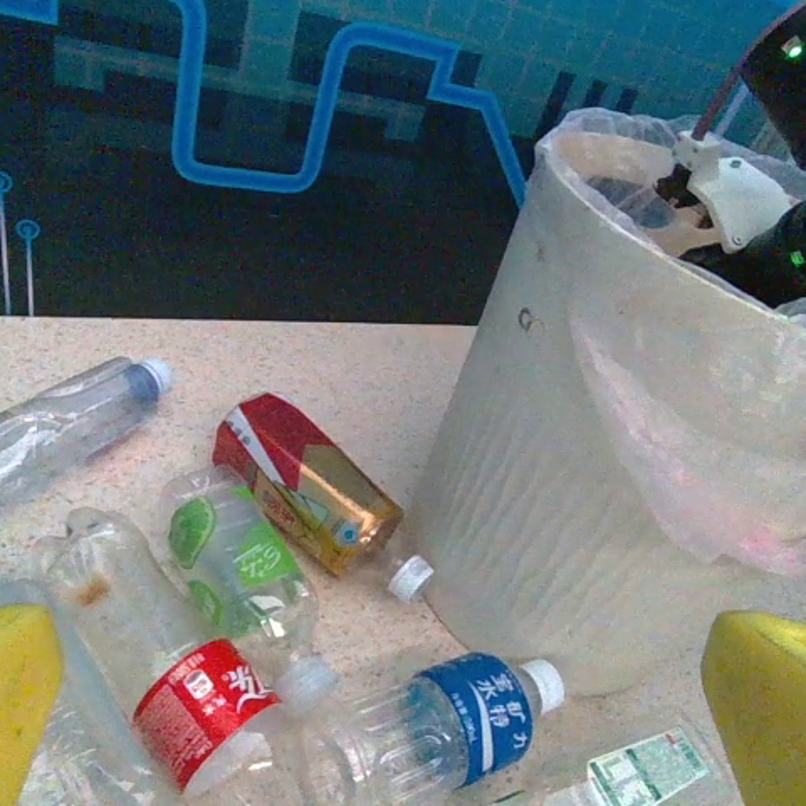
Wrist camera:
1. Scanning the picture left to right like English text, which would you reach first, the red-labelled or the blue-labelled?
the red-labelled
2. For someone behind the camera facing the same way, is the red-labelled on their left-hand side?
yes
